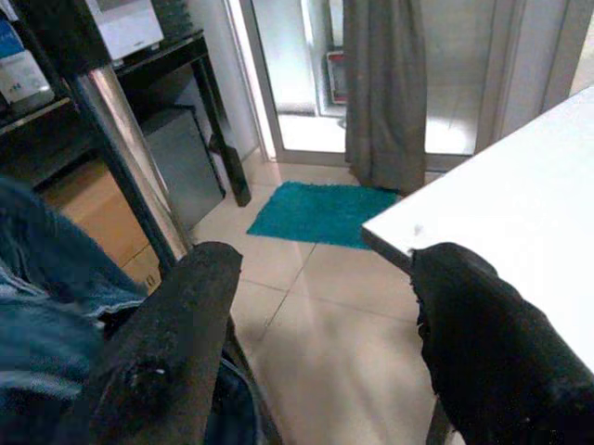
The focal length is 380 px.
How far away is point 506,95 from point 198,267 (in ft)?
4.707

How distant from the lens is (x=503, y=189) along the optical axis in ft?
0.977

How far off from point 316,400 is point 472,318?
92.2 cm

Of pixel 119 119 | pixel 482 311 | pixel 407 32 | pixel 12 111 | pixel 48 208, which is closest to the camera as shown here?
pixel 482 311

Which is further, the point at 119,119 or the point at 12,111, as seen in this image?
the point at 12,111

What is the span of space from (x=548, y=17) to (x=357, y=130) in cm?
62.1

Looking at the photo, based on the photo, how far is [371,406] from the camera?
2.833ft

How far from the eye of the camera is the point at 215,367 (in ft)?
0.252

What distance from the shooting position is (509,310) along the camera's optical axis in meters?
0.067

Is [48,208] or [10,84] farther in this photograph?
[10,84]

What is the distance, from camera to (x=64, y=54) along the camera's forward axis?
0.149m

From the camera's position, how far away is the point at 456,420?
7.8 cm

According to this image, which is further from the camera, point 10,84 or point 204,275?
point 10,84

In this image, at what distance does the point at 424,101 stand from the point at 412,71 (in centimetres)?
10.9

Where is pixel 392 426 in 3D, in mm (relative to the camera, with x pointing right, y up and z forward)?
(206, -457, 823)

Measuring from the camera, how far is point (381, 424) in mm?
832

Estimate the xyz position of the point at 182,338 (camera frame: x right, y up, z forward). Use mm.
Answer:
(-19, -20, 62)

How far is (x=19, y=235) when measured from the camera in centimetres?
22.5

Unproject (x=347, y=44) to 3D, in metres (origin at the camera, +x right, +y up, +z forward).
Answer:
(0.149, 0.536, 1.138)

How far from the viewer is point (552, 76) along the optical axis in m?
1.150

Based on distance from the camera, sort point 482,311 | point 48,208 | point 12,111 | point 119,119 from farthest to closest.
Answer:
point 12,111
point 48,208
point 119,119
point 482,311

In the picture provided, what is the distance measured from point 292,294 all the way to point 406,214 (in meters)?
0.910
